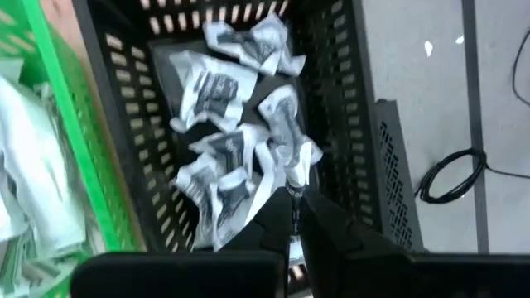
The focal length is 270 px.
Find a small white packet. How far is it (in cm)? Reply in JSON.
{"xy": [233, 189], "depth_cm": 14.9}
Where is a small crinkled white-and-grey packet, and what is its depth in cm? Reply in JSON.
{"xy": [258, 46], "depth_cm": 14.7}
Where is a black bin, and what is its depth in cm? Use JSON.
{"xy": [124, 24], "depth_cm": 11.9}
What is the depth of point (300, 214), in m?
0.093
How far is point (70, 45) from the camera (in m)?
0.139
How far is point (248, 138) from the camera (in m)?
0.150
